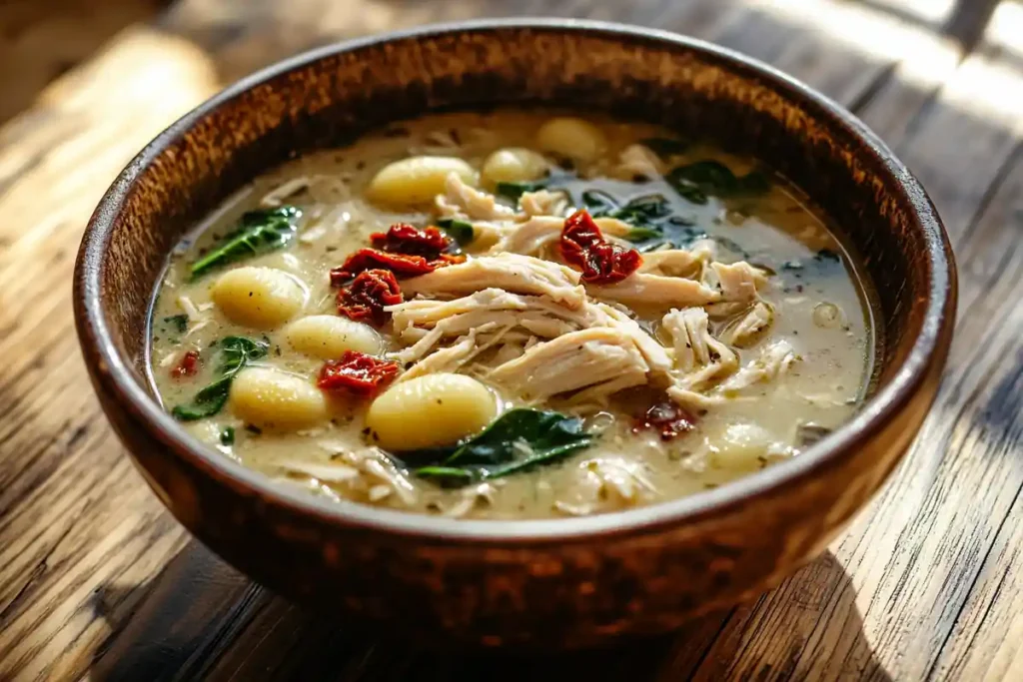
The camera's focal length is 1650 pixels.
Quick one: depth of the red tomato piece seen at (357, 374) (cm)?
about 34.9 centimetres
